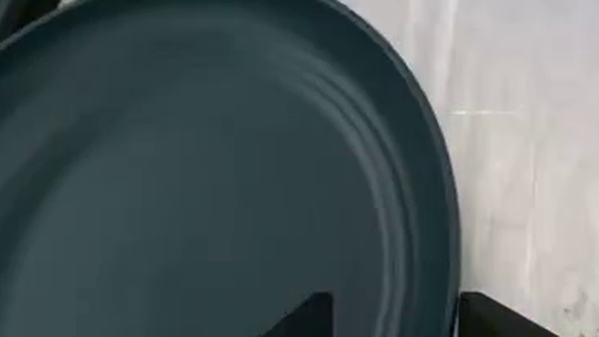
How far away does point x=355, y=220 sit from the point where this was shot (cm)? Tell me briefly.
The camera sees point x=355, y=220 at a depth of 14.5 centimeters.
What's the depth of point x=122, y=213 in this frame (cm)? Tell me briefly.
From where the picture was taken, point x=122, y=213 is about 17.7 centimeters away.
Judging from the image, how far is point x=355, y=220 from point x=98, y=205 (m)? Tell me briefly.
The 3D distance between point x=355, y=220 and point x=98, y=205 comes to 0.090 meters.
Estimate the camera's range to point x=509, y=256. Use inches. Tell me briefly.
Point x=509, y=256 appears at a camera distance of 5.3 inches.
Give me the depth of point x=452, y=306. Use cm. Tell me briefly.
From the lens, point x=452, y=306 is about 11.3 centimeters away.
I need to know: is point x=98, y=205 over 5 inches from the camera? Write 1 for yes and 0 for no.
1
